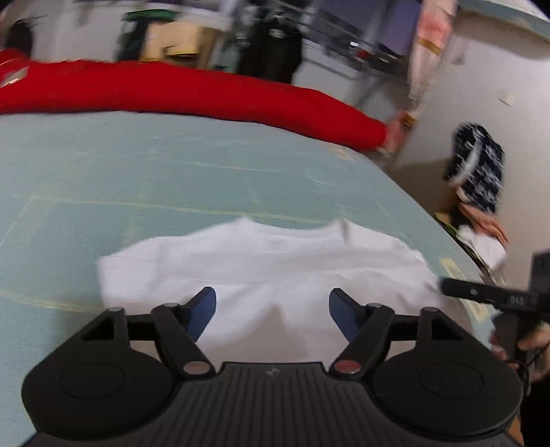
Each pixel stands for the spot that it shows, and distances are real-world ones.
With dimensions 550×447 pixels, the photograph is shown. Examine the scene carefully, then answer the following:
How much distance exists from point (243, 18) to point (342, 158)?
1.848 metres

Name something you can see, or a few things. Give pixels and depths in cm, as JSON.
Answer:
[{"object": "white T-shirt", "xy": [268, 268], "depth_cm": 26.1}, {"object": "pale green bed sheet", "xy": [172, 172], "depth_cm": 38.4}]

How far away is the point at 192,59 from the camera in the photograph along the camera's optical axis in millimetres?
1491

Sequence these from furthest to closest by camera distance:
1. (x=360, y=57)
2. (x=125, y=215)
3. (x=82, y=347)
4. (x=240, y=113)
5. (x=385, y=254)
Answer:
(x=360, y=57)
(x=240, y=113)
(x=385, y=254)
(x=125, y=215)
(x=82, y=347)

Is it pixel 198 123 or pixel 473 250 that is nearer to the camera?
pixel 198 123

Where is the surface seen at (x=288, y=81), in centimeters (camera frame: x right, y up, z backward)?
(14.1, 130.0, -196.1)

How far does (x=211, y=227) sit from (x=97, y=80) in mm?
632

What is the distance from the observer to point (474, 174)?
100.0 cm

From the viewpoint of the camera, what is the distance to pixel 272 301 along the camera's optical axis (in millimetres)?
226

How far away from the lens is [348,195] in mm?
538

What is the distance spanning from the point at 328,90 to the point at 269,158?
260.3 centimetres

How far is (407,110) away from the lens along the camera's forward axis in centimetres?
179.6

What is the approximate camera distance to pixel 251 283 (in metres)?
0.234

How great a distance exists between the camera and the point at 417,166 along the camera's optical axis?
1.754 m

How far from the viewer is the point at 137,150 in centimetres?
41.3

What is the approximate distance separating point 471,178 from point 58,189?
5.107ft

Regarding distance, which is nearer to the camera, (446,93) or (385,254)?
(385,254)

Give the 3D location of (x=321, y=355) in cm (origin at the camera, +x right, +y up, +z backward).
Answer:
(4.1, -10.5, -19.3)
